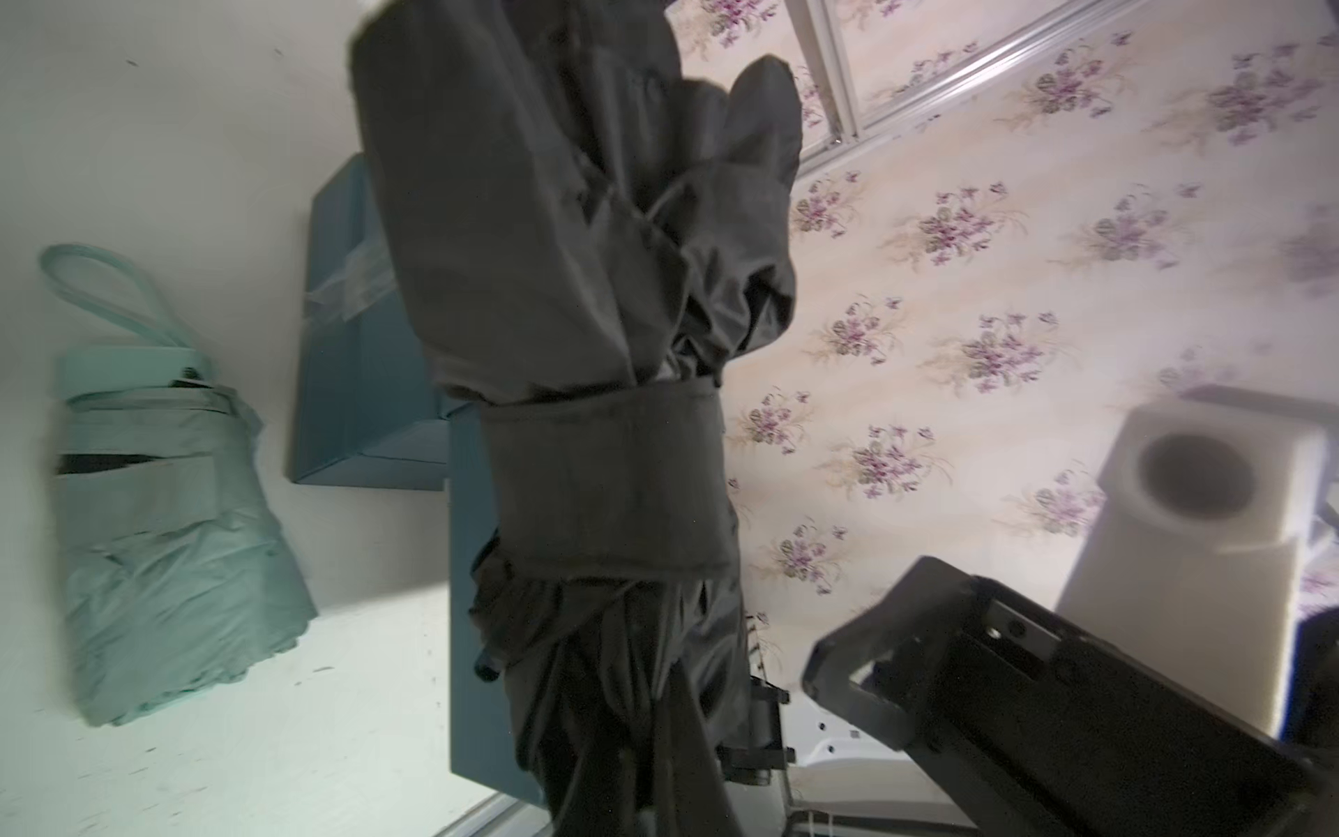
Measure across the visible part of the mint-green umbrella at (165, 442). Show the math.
Actual size ~ 20.9 cm
Edge pixels: (144, 275), (198, 691)
Size in pixels = sqrt((198 - 144)**2 + (691 - 275)**2) = 419 px
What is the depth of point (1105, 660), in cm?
14.2
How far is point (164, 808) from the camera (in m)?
0.225
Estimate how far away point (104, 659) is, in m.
0.202
